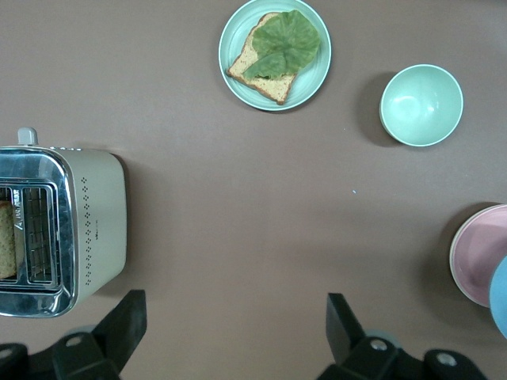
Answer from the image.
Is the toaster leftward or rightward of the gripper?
Left.

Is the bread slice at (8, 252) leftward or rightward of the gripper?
Left.

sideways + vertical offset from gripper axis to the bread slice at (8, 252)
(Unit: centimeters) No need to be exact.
Left by 35 cm, down by 5 cm.

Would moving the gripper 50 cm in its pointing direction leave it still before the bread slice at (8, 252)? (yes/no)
No.

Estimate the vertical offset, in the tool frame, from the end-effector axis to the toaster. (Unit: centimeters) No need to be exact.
Up by 3 cm.

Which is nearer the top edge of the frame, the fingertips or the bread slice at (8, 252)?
The bread slice at (8, 252).

